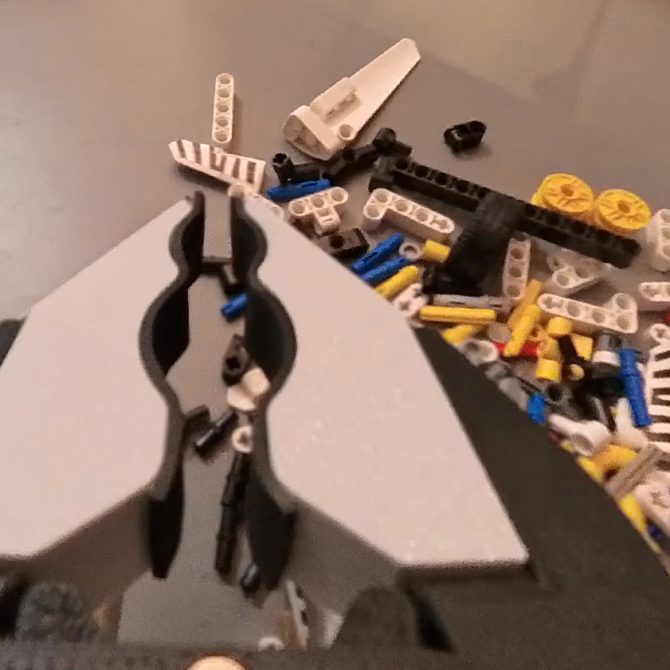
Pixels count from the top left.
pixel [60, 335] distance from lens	3.4 in
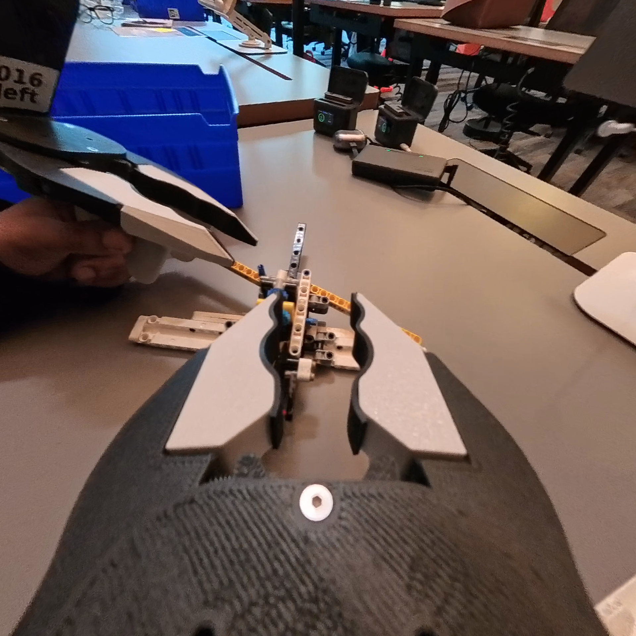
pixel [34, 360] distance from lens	7.9 in
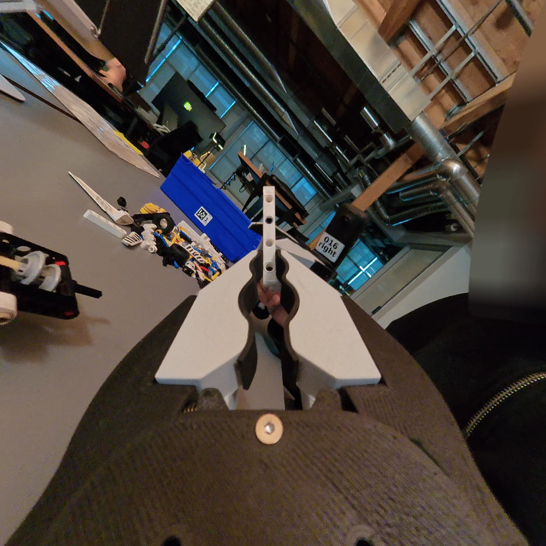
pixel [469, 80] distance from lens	97.0 in
